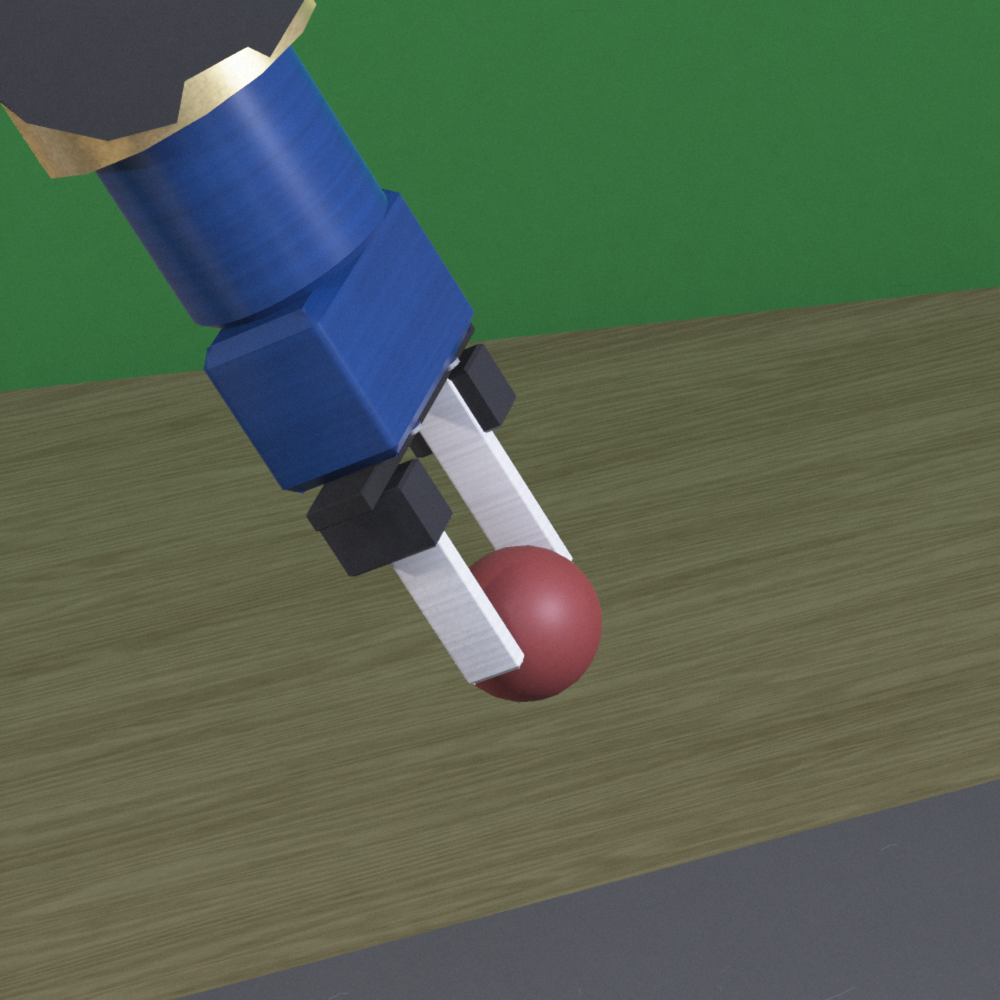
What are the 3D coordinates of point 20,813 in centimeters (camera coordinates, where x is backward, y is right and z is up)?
(-329.2, -34.0, -22.2)

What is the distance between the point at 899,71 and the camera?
153.03 inches

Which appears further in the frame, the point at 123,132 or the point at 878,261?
the point at 878,261

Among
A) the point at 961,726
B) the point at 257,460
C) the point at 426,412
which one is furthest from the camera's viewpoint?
the point at 257,460

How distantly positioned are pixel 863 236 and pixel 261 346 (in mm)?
2789

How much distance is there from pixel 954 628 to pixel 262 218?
2357mm

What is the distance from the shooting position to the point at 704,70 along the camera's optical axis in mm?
3848

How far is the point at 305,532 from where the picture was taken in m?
3.642

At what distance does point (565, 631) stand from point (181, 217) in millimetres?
158

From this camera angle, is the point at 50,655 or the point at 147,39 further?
the point at 50,655

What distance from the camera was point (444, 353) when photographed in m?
1.238

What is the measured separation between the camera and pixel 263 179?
1.186m

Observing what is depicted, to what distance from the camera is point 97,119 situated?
1154 mm

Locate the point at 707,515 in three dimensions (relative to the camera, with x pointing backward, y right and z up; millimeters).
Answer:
(-3660, 163, -12)

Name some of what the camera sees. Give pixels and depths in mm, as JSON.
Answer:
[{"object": "ball", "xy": [540, 619], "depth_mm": 1247}]

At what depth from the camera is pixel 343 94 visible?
3.790 metres

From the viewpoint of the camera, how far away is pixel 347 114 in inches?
149.59

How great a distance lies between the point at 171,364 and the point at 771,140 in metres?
0.536
